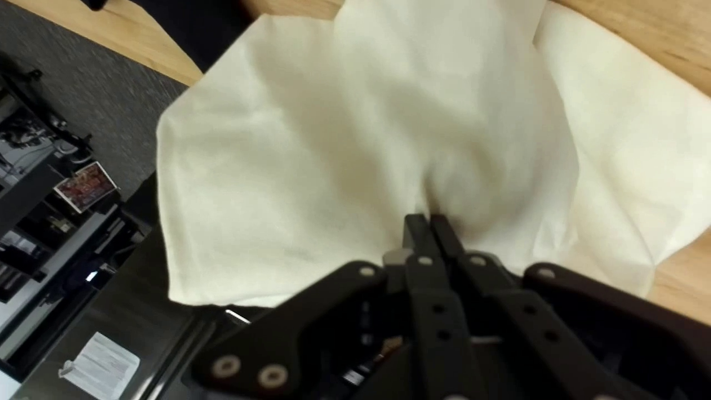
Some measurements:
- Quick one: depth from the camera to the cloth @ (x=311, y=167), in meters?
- 0.185m.
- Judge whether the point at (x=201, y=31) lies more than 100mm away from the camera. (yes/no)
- Yes.
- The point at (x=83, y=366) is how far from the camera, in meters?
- 1.808m.
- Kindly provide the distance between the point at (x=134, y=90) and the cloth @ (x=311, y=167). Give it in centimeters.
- 320.8cm.
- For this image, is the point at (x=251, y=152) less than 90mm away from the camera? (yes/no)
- No.
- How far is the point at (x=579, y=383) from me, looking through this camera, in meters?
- 0.072m.
